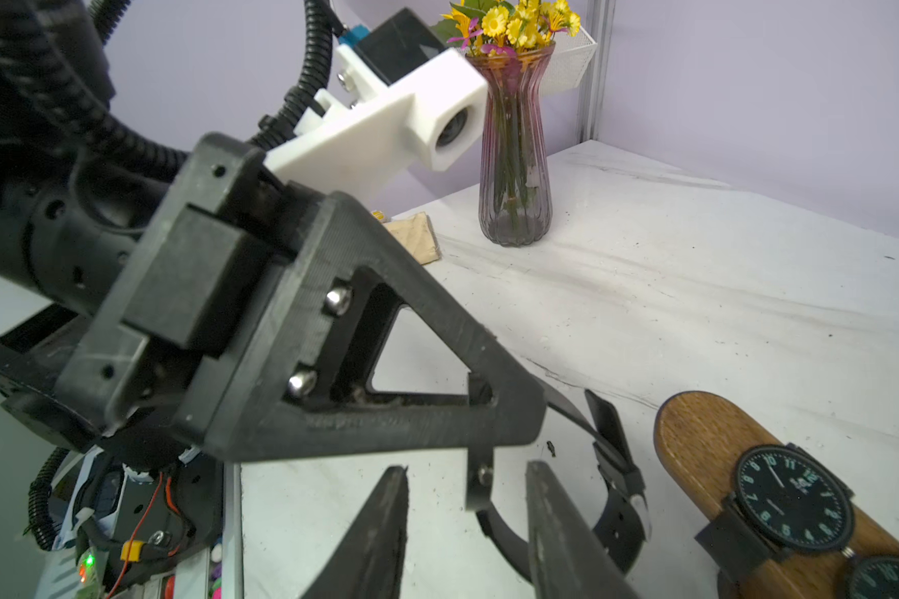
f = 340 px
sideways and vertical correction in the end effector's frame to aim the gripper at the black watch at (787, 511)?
Right by 140mm / down by 61mm.
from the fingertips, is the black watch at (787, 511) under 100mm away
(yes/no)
No.
